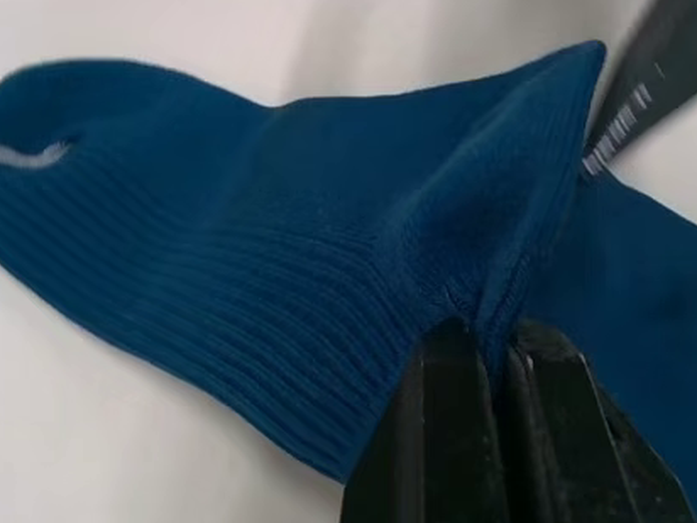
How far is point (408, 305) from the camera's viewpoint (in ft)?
0.399

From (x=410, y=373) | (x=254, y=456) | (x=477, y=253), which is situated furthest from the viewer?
(x=254, y=456)

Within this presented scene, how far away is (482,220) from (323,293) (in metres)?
0.046

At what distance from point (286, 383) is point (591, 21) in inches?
6.55

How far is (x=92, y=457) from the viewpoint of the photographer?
152mm

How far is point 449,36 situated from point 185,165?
101 mm

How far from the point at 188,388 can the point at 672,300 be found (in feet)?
0.359

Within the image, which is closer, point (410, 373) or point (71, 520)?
point (410, 373)

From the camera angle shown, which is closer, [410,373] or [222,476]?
[410,373]

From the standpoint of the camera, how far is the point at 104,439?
15.4cm

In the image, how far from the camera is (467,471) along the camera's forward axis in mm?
61

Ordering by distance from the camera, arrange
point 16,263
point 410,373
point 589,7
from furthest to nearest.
point 589,7 → point 16,263 → point 410,373

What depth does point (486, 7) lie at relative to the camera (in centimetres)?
23.1

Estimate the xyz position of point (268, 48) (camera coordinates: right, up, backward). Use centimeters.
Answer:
(-2.7, 7.2, -22.9)

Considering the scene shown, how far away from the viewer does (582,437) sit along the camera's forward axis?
6.4cm

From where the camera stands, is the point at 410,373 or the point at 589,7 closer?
the point at 410,373

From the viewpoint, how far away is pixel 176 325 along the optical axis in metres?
0.151

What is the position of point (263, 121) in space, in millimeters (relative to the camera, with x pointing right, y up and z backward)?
(-23, 39, -190)

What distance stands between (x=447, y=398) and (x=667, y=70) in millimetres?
62

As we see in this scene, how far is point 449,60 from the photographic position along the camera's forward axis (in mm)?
217

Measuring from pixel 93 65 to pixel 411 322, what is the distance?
0.137 meters

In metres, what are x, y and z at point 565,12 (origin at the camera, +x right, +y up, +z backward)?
(0.075, 0.086, -0.225)

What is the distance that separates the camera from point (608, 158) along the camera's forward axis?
96mm
